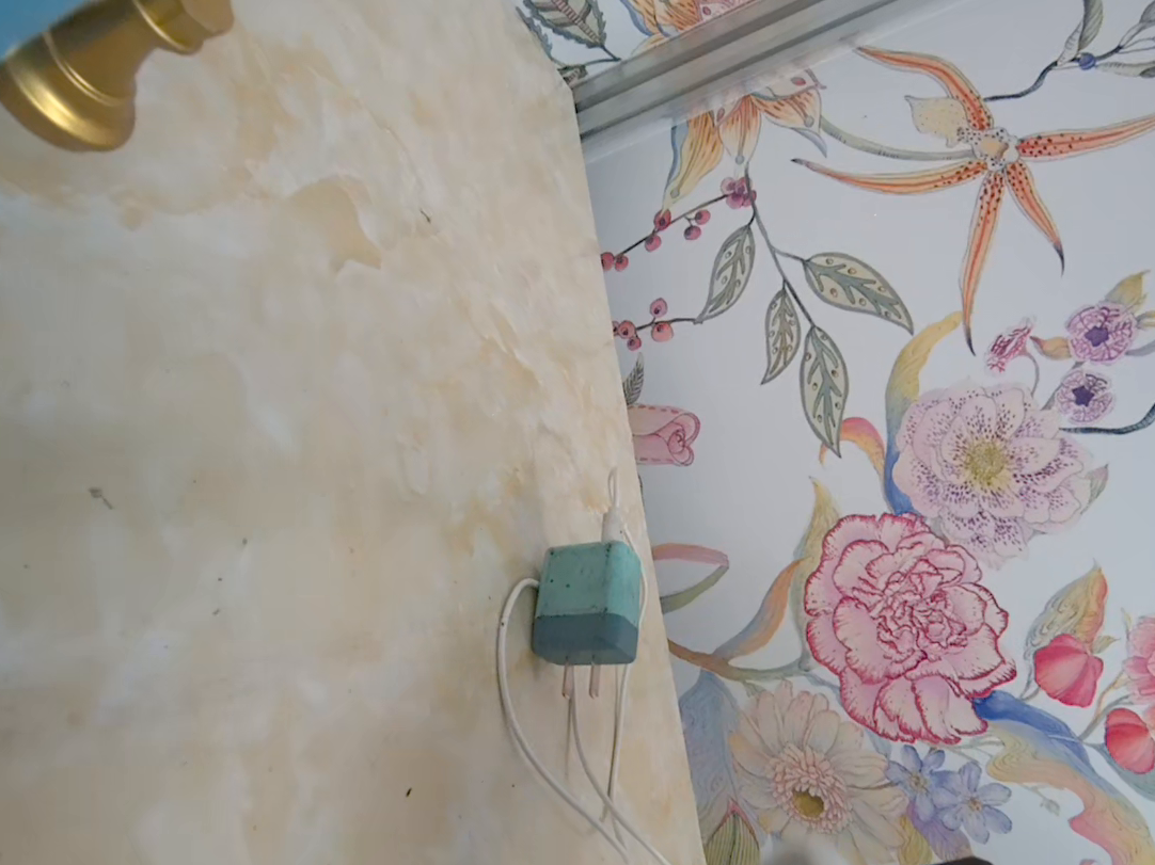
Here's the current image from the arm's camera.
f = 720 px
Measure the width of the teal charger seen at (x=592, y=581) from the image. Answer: around 4.5 cm
